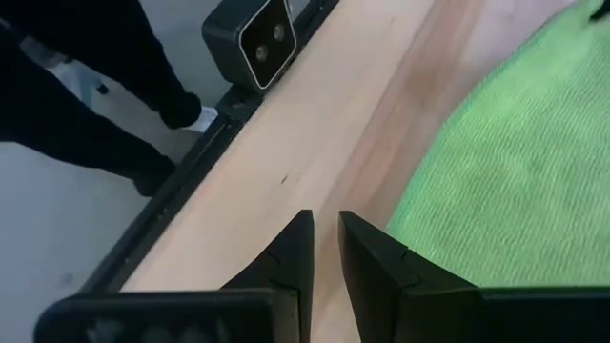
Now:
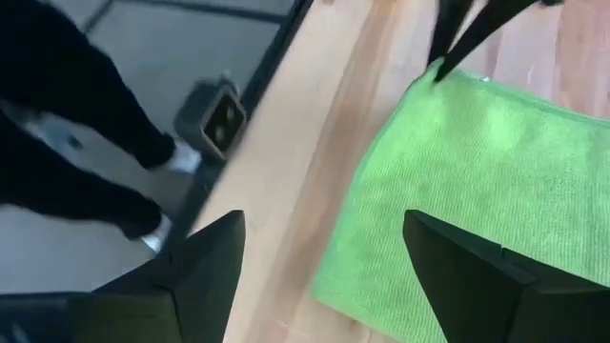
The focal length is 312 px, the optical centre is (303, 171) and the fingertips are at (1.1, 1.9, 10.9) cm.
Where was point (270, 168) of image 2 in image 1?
[319, 113]
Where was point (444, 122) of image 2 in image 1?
[582, 81]
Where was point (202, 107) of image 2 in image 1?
[244, 11]
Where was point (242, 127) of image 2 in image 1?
[290, 59]
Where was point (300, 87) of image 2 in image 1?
[370, 19]
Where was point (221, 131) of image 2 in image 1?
[264, 53]
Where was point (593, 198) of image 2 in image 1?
out of view
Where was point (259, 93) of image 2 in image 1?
[317, 22]
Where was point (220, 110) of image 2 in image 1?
[266, 22]
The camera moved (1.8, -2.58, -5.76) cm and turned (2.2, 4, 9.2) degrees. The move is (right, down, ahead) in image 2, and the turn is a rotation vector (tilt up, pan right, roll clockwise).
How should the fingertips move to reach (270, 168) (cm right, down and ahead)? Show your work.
Match in image 1: (319, 113)
Lens distortion: small
Corrected for the turn = (319, 113) rotated by (-2.2, -4, -9.2) degrees = (289, 125)
Parallax in y = 125 − 168 = -43 px
Pixels from centre = 125 − 171 = -46 px
Depth = (focal length × move down − pixels from centre × move ahead) ÷ parallax = (312 × (-2.58) − (-46) × (-5.76)) ÷ (-43) = (-804.96 − 264.96) ÷ (-43) = -1069.92 ÷ (-43) = 24.9 cm
Right of the camera = (x − centre x) × depth ÷ focal length = (270 − 303) × 24.9 ÷ 312 = -2.6 cm
Down from the camera = (y − centre y) × depth ÷ focal length = (168 − 171) × 24.9 ÷ 312 = -0.2 cm
From the fingertips = (right, down, depth) − fingertips = (-2.6, -0.2, 24.9) − (1.1, 1.9, 10.9) = (-3.7, -2.1, 14.0) cm
If I closed now, would that point be between the fingertips? no
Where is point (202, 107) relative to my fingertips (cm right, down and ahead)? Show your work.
Match in image 1: (244, 11)
Lens distortion: small
Corrected for the turn = (244, 11) rotated by (-2.2, -4, -9.2) degrees = (198, 36)
Parallax in y = 36 − 107 = -71 px
Pixels from centre = 36 − 171 = -135 px
Depth = (focal length × move down − pixels from centre × move ahead) ÷ parallax = (312 × (-2.58) − (-135) × (-5.76)) ÷ (-71) = (-804.96 − 777.6) ÷ (-71) = -1582.56 ÷ (-71) = 22.3 cm
Right of the camera = (x − centre x) × depth ÷ focal length = (202 − 303) × 22.3 ÷ 312 = -7.2 cm
Down from the camera = (y − centre y) × depth ÷ focal length = (107 − 171) × 22.3 ÷ 312 = -4.6 cm
From the fingertips = (right, down, depth) − fingertips = (-7.2, -4.6, 22.3) − (1.1, 1.9, 10.9) = (-8.3, -6.5, 11.4) cm
If I closed now, would that point be between the fingertips? no
